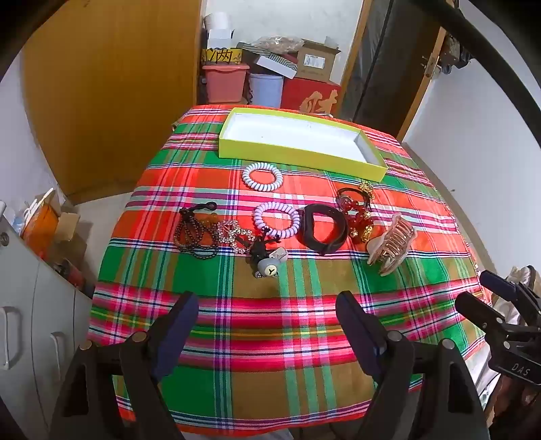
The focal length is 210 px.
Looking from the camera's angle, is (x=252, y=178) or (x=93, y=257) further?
(x=93, y=257)

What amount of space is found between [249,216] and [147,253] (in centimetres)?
12.0

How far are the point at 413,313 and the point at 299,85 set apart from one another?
123.8cm

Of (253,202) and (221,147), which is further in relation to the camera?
(221,147)

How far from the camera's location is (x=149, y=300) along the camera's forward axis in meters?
0.16

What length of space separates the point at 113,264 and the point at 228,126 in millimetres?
291

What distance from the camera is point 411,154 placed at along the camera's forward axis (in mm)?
1637

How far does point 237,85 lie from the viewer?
814mm

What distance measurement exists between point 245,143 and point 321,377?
0.30 m

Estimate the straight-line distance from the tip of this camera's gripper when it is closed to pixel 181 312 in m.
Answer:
0.06

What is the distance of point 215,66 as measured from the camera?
2.282 feet

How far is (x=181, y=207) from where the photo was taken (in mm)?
230

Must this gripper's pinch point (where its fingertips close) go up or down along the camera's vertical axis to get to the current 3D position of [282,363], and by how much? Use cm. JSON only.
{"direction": "down", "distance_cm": 7.0}

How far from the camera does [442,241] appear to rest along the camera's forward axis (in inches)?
10.49

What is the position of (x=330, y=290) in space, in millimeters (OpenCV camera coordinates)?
(61, 54, 194)

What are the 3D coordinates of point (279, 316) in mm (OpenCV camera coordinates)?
(10, 71, 173)

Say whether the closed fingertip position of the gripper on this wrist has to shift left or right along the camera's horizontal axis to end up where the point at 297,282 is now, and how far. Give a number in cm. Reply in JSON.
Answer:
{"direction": "right", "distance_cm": 2.8}

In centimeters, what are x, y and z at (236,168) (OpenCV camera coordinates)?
(-4.6, -9.7, 28.3)

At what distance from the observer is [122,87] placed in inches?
18.09

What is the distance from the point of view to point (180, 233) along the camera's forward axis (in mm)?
209

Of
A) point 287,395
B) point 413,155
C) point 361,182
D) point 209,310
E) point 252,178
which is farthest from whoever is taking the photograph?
point 413,155

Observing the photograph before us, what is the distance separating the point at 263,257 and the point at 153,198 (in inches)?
6.34

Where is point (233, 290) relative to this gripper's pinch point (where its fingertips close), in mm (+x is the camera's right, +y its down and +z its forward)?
(-32, 14, 53)

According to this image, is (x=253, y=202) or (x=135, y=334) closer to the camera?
(x=135, y=334)

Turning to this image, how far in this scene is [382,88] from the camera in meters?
1.39

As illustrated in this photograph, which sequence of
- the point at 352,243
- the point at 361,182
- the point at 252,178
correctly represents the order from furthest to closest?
the point at 361,182
the point at 252,178
the point at 352,243

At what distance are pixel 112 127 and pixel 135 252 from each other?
76.7 cm
